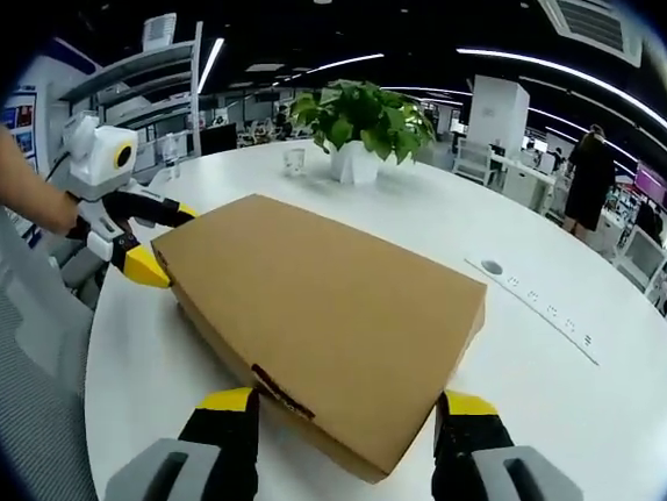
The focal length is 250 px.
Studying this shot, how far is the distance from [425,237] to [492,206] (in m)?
0.413

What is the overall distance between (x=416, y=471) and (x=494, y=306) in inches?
9.28

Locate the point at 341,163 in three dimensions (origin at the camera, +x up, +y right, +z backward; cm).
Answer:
(24.3, 1.9, -65.4)

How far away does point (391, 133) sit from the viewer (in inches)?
21.82

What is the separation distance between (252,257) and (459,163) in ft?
10.864

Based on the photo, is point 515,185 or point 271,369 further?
point 515,185

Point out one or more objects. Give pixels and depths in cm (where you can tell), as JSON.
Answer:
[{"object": "potted plant", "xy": [358, 122], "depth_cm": 54.5}, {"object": "round socket cover", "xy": [493, 269], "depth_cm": 34.5}, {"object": "grey chair", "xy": [22, 362]}, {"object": "small glass", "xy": [298, 159]}, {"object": "tabletop", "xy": [544, 362], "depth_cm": 18.6}]

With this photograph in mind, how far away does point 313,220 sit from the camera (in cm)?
23.0

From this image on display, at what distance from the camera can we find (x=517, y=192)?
7.380ft

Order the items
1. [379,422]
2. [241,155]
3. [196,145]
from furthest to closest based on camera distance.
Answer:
[196,145], [241,155], [379,422]

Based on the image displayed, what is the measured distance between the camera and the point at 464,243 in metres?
0.416

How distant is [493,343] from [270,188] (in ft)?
2.006

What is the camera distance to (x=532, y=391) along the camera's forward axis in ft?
0.520

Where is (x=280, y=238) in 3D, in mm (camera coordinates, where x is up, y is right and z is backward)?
(10, -44, -201)

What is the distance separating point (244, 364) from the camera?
0.353 ft

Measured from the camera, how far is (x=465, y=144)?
104.58 inches

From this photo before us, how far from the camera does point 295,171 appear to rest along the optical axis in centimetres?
74.1

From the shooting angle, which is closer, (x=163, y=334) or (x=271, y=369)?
(x=271, y=369)
